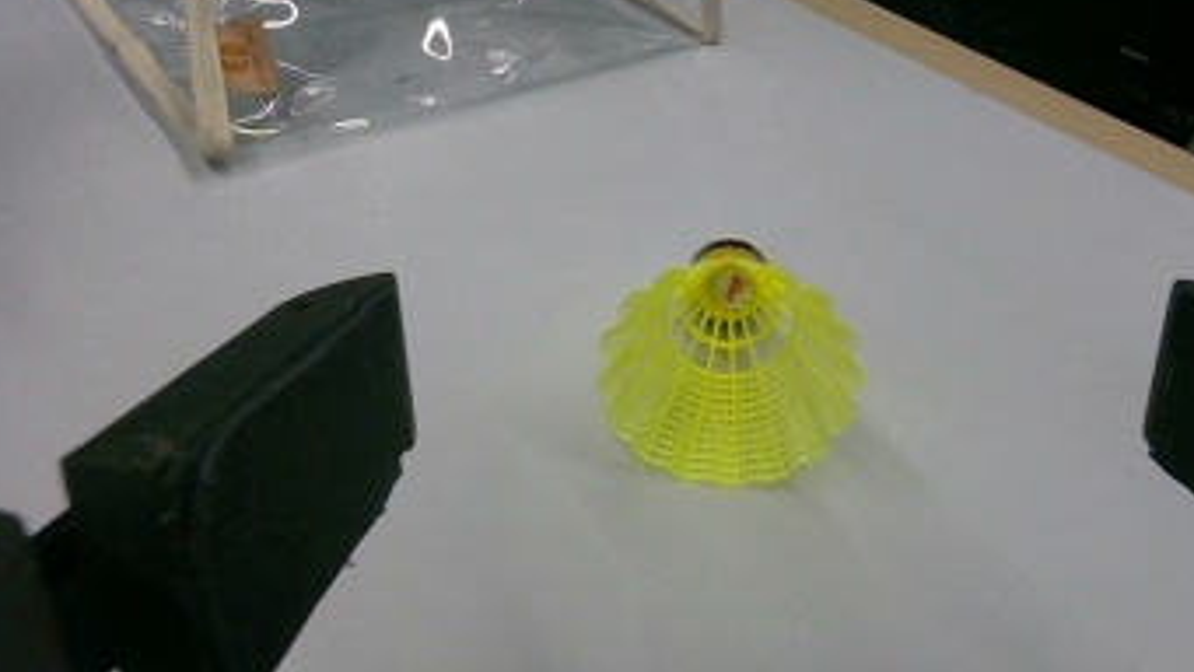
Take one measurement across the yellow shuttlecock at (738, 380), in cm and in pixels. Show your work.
Real size ≈ 6.6 cm
Edges: (623, 304), (827, 440)
Size in pixels = √((827 - 623)² + (440 - 304)²) = 245 px
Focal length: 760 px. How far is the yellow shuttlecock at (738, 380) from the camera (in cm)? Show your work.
Distance from the camera = focal length × real size / size in pixels = 760 × 6.6 / 245 = 20.5 cm
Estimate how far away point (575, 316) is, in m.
0.242
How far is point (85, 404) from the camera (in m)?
0.196
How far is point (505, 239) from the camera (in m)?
0.267
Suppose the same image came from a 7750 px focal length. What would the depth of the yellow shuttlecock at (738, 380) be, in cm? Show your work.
Distance from the camera = focal length × real size / size in pixels = 7750 × 6.6 / 245 = 208.8 cm
